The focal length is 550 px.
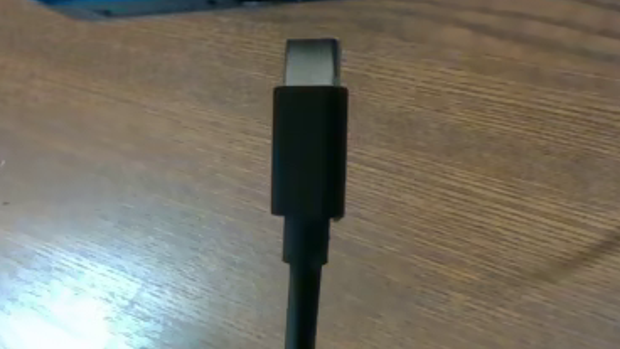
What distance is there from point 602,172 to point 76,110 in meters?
0.303

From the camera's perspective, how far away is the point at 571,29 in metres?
0.239

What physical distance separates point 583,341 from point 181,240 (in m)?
0.208

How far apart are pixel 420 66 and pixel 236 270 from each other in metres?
0.142

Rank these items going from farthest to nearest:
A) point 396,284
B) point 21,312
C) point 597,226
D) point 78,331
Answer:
point 21,312 > point 78,331 > point 396,284 > point 597,226

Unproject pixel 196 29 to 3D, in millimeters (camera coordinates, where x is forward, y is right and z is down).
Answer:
(321, -66, -84)

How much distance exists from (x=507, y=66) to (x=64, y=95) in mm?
274

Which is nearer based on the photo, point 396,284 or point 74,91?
point 396,284

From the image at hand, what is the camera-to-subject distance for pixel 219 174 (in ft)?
0.998

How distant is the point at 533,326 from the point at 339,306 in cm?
8.9

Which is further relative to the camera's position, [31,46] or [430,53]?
[31,46]

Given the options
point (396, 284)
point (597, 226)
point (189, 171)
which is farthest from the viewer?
point (189, 171)

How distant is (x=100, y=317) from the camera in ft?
1.083

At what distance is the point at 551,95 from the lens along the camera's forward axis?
0.785ft

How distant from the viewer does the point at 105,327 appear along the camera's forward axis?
0.327m

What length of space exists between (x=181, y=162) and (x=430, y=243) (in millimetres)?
149

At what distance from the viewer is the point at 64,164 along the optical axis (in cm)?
35.4

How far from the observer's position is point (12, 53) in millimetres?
385

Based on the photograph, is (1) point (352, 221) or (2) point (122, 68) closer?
(1) point (352, 221)

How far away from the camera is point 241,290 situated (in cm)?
29.1

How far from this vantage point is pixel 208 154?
1.012 feet

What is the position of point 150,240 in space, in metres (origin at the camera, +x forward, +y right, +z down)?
(0.320, -0.094, 0.039)

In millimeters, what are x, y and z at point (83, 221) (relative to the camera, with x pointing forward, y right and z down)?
(342, -143, 30)
